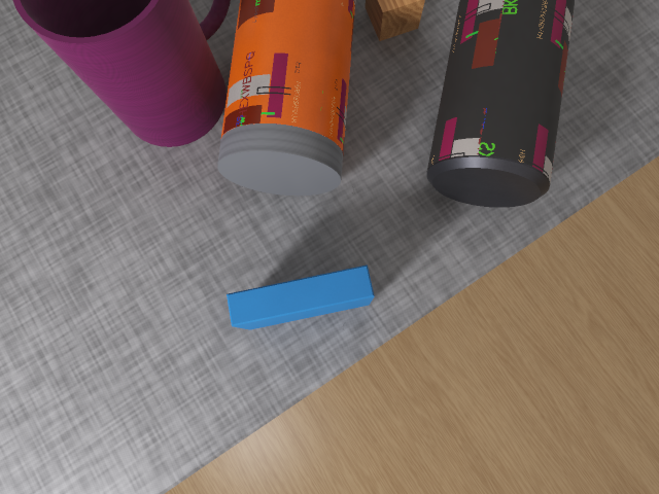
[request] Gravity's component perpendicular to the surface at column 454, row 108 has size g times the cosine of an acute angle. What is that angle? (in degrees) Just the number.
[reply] 55
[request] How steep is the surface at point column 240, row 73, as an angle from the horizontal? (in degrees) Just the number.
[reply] 42
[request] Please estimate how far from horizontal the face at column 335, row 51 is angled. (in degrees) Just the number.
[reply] 50
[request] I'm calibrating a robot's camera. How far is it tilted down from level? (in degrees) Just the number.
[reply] 78
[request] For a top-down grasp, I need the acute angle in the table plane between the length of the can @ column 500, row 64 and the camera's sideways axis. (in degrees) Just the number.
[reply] 77
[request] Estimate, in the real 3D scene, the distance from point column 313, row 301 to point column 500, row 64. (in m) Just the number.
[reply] 0.156
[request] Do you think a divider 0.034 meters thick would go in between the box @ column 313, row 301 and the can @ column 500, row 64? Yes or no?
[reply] yes
